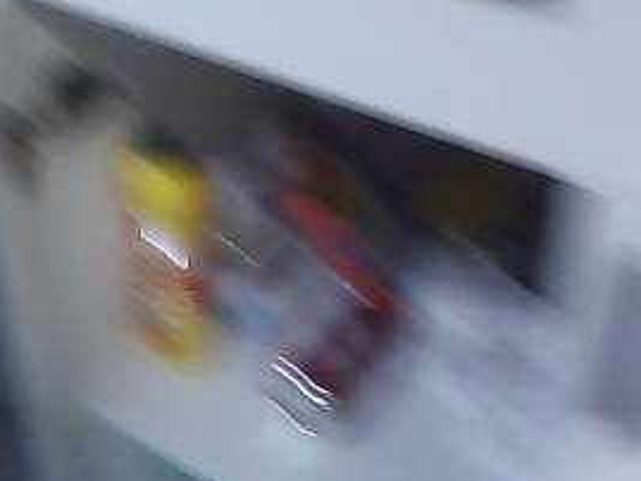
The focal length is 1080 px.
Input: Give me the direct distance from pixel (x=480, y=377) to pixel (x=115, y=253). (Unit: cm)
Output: 32
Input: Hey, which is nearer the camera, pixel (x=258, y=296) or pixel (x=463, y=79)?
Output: pixel (x=463, y=79)
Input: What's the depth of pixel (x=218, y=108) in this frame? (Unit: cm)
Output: 95
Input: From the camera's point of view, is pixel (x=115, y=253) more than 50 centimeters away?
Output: yes
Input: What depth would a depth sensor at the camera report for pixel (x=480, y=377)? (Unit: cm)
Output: 94
